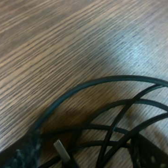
The horizontal and vertical correction to target the silvery plug at column 60, row 149 is 17 mm left and 11 mm down.
